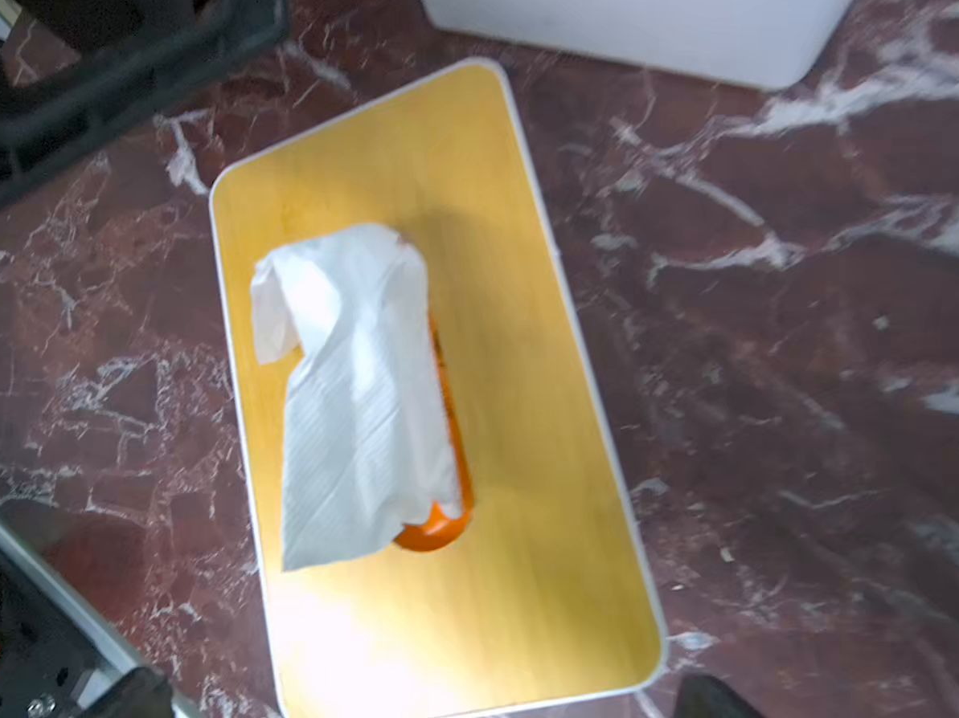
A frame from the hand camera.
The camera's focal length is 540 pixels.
The along-axis distance from the fingertips to the tissue paper at (339, 291) works out to 0.081 metres.
For the jaws to point directly at the tissue paper at (339, 291), the camera frame direction is up.
Compared with the fingertips, the tissue paper at (339, 291) sits off to the side by 0.022 metres left.
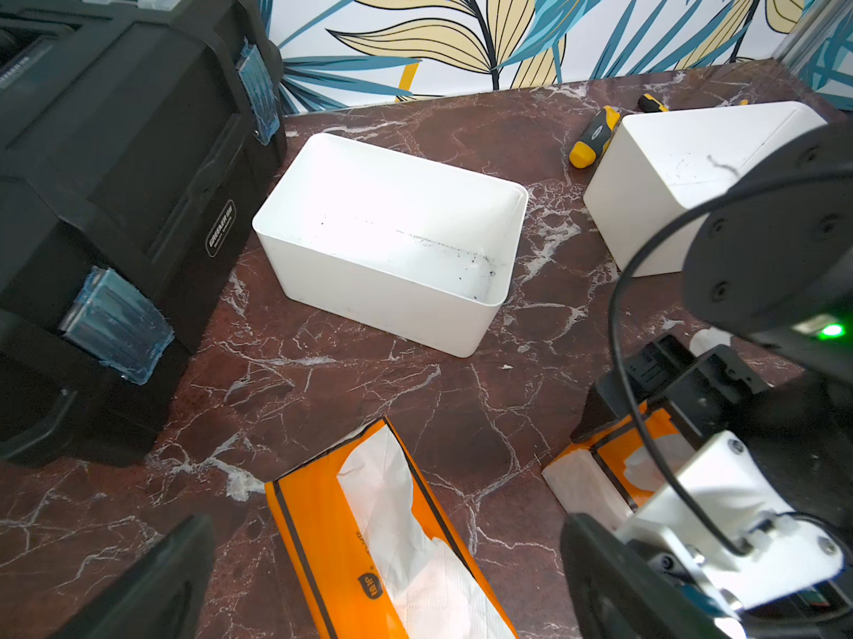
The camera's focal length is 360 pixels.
The along-axis distance from the fingertips to the white tissue at (449, 616) works out to 0.044 metres.
For the jaws to point directly at the orange pack at (356, 616), the camera frame direction is down.
Compared with the fingertips, the white tissue at (449, 616) sits off to the side by 0.034 metres right.
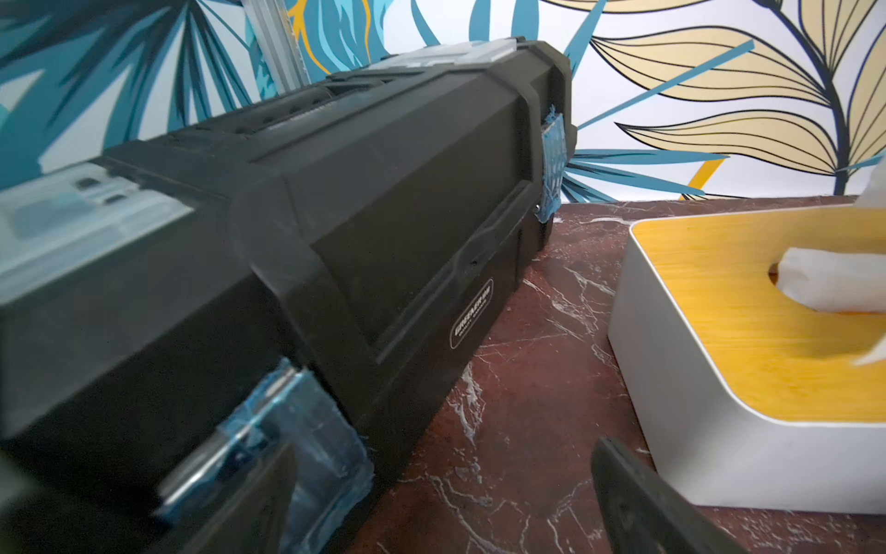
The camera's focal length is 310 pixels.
The along-axis distance from the fingertips to the tissue box at (761, 414) works out to 0.016 metres.
Compared with the fingertips, the tissue box at (761, 414) sits off to the side by 0.115 metres right.
